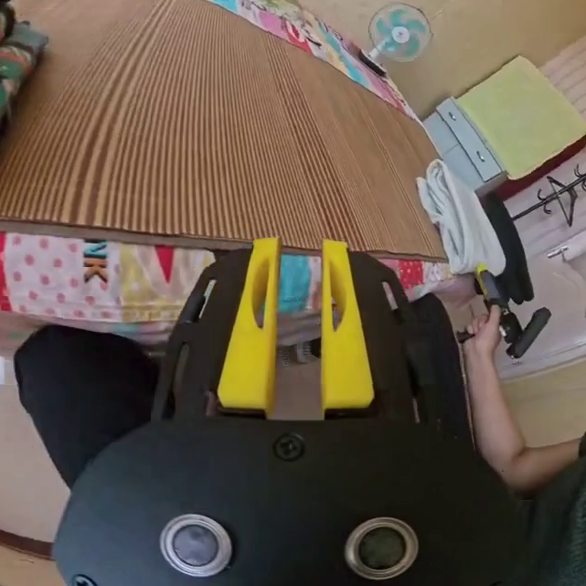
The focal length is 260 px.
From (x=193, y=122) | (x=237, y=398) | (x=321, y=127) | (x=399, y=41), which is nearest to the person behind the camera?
(x=237, y=398)

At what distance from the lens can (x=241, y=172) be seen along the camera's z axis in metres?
0.29

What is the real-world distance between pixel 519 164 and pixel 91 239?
7.170 ft

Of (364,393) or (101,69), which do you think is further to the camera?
(101,69)

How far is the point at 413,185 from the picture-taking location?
2.034ft

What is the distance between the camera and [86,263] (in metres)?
0.17

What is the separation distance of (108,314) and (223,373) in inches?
7.41

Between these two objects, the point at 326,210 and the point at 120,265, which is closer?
the point at 120,265

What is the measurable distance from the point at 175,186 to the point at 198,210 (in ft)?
0.12

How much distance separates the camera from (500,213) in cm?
64.3

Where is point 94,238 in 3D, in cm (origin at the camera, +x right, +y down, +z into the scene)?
(-16.8, -3.9, 17.6)

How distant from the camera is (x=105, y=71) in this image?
0.655 ft

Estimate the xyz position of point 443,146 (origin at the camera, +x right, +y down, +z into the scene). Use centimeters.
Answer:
(116.5, -107.2, 153.5)

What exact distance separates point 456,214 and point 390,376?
63.7 cm

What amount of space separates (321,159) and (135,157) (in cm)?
30.4

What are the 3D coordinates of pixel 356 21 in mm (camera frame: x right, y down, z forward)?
(354, -1477, 863)

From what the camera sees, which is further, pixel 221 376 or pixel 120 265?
pixel 120 265

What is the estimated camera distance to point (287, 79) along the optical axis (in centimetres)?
44.6

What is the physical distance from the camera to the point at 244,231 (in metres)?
0.27

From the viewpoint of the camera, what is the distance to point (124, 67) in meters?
0.22

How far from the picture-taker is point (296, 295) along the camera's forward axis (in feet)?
0.92

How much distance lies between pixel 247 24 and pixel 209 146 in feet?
1.94

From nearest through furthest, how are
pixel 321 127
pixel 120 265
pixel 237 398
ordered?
pixel 237 398, pixel 120 265, pixel 321 127
